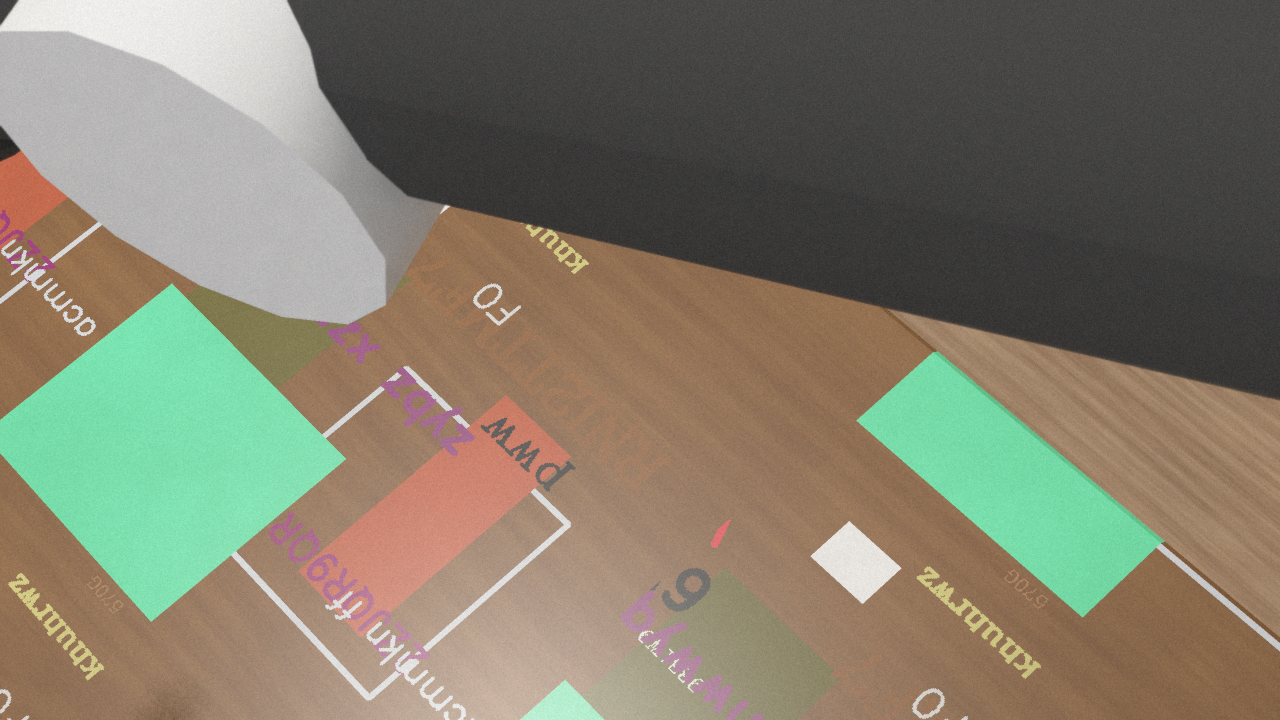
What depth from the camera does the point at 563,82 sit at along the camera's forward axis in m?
0.335

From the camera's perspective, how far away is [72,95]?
388mm

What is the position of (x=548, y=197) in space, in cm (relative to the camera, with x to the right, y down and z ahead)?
(-1.3, -2.3, 35.0)

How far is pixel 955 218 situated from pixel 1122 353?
0.026m

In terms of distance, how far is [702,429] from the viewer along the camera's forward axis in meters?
0.748

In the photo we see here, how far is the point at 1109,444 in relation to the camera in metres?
1.503

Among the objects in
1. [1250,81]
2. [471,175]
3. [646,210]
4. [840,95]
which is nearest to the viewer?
[1250,81]

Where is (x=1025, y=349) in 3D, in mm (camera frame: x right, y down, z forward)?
(238, -6, 1542)

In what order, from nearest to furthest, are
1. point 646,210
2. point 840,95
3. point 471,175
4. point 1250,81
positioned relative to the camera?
point 1250,81, point 840,95, point 646,210, point 471,175

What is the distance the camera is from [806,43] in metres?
0.306

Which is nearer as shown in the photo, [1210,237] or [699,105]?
[1210,237]

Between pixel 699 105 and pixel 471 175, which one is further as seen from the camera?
pixel 471 175

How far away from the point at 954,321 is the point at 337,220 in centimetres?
11.0

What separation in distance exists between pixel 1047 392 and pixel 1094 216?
1.262 metres

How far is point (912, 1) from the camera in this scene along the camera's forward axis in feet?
0.974

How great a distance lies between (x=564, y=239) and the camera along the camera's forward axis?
78.7 centimetres

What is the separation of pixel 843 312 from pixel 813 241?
44.8cm

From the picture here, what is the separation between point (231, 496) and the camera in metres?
0.756

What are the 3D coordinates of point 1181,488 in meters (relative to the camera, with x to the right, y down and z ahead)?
(0.321, 0.076, 1.483)

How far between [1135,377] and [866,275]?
1.239 meters

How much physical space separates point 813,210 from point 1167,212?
0.053 metres

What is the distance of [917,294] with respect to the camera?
0.312 metres
